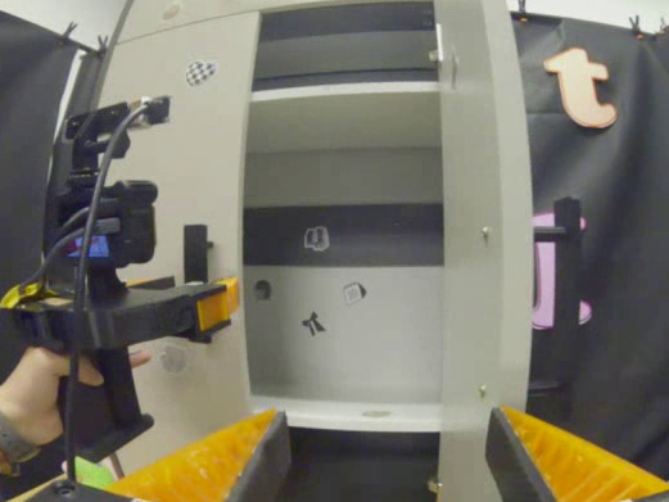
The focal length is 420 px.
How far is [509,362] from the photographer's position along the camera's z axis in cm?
16.8

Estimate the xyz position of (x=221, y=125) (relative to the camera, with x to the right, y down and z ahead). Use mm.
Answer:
(-141, -173, 471)

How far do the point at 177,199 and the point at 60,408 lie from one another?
30.9 centimetres

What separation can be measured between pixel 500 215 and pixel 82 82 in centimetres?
142.4

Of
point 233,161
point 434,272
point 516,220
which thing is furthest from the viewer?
point 434,272

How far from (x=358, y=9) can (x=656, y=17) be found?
1.17 meters

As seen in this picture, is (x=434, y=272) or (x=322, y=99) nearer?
(x=322, y=99)

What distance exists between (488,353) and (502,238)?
0.07 meters

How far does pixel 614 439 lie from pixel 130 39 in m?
1.47

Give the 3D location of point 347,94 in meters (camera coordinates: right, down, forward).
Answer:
(0.011, -0.213, 0.463)

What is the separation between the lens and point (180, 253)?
0.47 meters

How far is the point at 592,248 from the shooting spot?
85.6cm

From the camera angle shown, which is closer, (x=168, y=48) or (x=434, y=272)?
(x=168, y=48)

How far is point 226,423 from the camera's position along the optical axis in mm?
469

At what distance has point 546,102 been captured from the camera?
2.963ft

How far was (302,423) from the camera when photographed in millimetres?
482

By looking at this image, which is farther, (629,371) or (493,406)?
(629,371)

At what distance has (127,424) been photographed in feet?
0.95

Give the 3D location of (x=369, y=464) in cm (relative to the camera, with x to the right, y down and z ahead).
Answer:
(5.1, 43.0, 64.3)

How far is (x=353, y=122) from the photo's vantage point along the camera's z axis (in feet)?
1.87

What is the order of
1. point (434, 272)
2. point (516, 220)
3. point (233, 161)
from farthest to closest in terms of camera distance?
point (434, 272) → point (233, 161) → point (516, 220)

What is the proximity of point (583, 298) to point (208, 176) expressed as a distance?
2.863ft

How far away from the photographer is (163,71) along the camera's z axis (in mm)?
493
